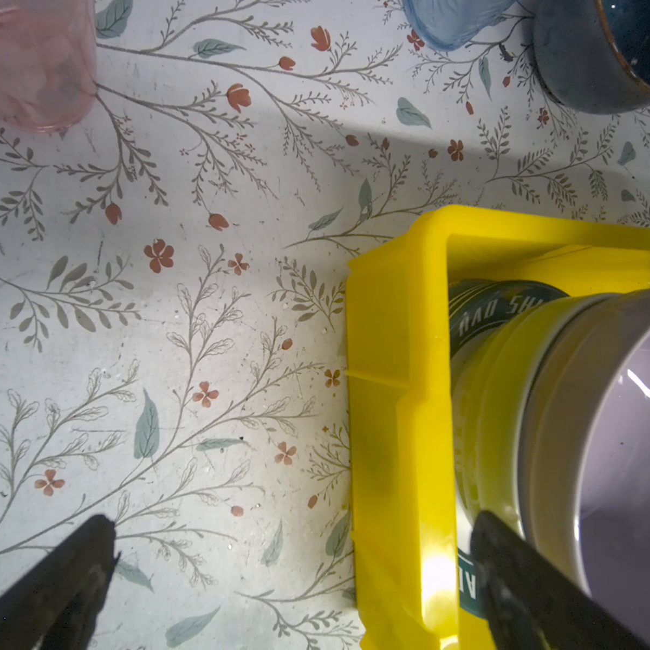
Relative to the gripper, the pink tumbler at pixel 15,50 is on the left.
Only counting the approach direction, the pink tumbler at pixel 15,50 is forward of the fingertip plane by 0.098 m.
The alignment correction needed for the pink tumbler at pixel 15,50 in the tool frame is 0.096 m left and 0.111 m up.
